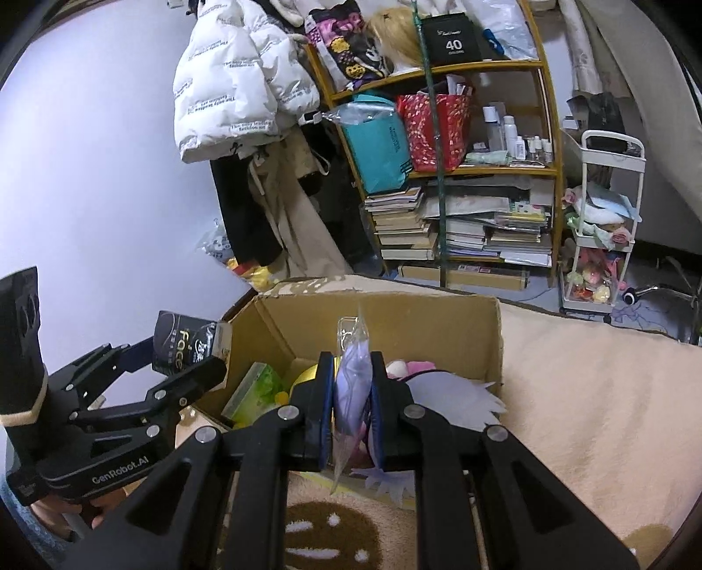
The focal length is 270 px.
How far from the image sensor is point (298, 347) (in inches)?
12.63

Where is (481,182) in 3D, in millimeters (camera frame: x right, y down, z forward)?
(421, -349, 745)

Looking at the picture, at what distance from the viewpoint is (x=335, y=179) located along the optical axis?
100.7cm

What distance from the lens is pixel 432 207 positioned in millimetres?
854

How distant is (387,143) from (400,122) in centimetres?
8.6

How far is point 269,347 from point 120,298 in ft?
3.11

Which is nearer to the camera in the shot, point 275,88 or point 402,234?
point 275,88

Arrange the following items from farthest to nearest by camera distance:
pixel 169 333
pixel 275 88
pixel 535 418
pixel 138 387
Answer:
pixel 138 387, pixel 275 88, pixel 535 418, pixel 169 333

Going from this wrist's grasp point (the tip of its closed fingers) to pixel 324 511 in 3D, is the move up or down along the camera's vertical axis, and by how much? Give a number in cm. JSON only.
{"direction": "down", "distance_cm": 15.9}

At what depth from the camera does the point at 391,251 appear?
102.6cm

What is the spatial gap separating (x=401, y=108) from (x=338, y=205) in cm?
49.3

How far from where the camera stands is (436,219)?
0.90 metres

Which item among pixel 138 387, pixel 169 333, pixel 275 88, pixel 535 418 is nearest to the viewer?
pixel 169 333

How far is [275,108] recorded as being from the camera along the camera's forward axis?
2.000 feet

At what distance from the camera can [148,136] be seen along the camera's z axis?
0.73 meters

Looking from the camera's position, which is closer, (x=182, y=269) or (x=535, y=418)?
(x=535, y=418)

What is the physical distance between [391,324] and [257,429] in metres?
0.18

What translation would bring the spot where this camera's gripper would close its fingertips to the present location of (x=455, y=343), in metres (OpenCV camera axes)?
(0.090, 0.010, 0.090)

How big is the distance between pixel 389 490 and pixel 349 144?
92.1 cm

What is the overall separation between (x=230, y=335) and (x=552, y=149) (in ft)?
2.93

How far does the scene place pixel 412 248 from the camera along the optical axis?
0.97 meters

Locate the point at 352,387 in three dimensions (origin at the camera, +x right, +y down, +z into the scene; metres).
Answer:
(0.001, 0.036, 0.096)

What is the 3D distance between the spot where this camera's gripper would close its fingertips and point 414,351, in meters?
0.13

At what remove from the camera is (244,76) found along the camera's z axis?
50.3cm

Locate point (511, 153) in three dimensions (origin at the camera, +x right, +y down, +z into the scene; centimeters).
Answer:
(49.7, -42.4, 64.5)

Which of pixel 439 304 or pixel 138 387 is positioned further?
pixel 138 387

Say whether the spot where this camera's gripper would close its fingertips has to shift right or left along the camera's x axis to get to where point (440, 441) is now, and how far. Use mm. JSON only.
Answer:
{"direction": "right", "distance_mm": 24}
